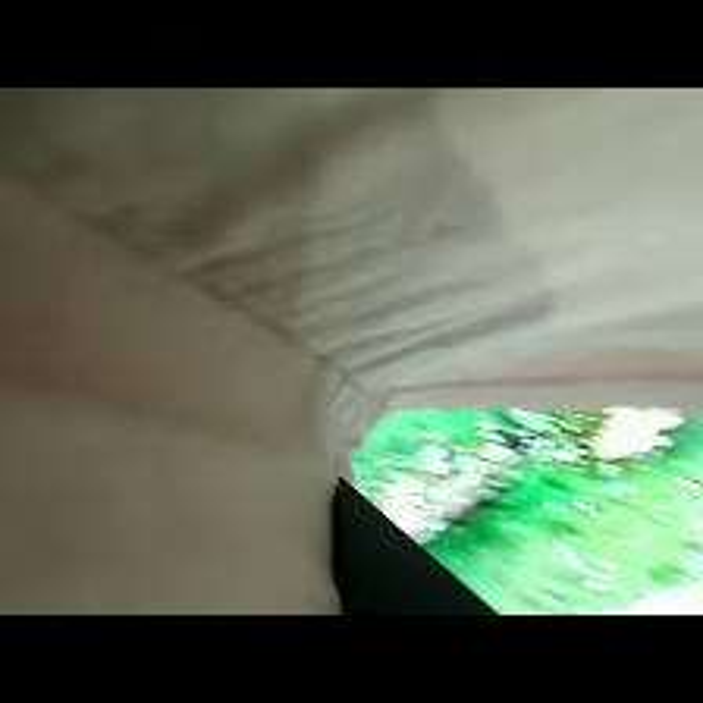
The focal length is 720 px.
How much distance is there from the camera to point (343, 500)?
146 millimetres

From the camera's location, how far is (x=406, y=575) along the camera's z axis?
11.1cm
